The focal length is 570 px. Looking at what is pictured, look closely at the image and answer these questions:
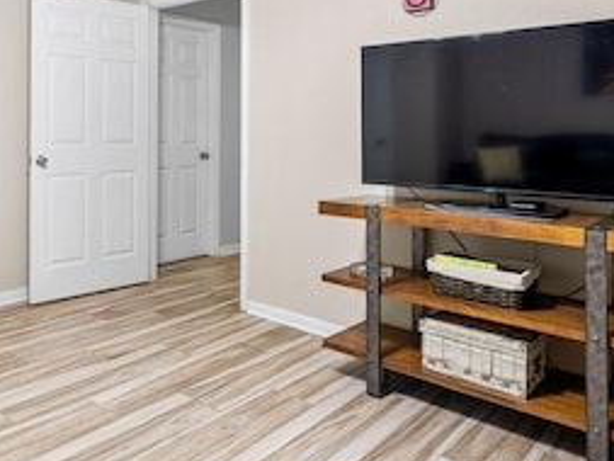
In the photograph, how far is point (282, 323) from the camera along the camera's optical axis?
3.42 metres

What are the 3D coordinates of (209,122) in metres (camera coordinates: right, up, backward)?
(-0.93, 1.02, -5.15)

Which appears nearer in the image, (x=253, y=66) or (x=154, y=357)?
(x=154, y=357)

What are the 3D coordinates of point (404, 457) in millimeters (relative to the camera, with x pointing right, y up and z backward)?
(287, -745, -2179)

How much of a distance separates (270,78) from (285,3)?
1.41 feet

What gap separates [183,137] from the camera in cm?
495

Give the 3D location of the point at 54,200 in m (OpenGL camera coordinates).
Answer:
(-1.63, 0.20, -3.42)

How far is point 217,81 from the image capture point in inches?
201

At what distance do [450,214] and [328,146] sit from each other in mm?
1022

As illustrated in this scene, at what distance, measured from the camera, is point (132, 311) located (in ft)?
11.3

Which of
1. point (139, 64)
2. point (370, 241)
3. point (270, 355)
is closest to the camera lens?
point (370, 241)

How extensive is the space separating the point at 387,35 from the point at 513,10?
0.57 metres

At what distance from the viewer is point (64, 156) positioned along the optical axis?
3433 mm

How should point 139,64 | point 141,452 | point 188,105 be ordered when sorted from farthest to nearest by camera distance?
point 188,105 → point 139,64 → point 141,452

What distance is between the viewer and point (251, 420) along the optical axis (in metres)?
2.31

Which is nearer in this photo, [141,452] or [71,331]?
[141,452]

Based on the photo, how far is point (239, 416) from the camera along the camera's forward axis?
233cm

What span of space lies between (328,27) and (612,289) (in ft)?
5.62

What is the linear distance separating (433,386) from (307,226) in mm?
1016

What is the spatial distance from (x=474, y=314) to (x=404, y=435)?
20.1 inches

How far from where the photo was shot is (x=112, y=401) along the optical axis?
2.33 meters

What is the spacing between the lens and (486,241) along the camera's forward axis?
279 centimetres

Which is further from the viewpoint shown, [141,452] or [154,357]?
[154,357]
